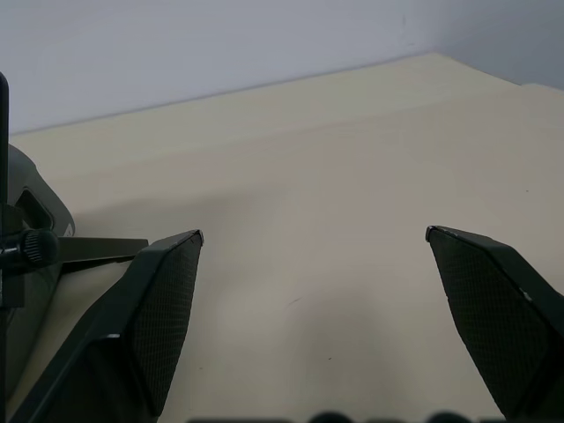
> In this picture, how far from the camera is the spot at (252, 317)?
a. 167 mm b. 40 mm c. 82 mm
a
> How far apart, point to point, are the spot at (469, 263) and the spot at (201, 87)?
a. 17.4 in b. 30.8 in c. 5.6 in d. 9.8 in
a
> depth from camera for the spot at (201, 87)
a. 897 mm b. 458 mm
b
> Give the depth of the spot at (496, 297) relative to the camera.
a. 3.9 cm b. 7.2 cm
b
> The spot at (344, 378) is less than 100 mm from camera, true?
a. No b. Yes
a
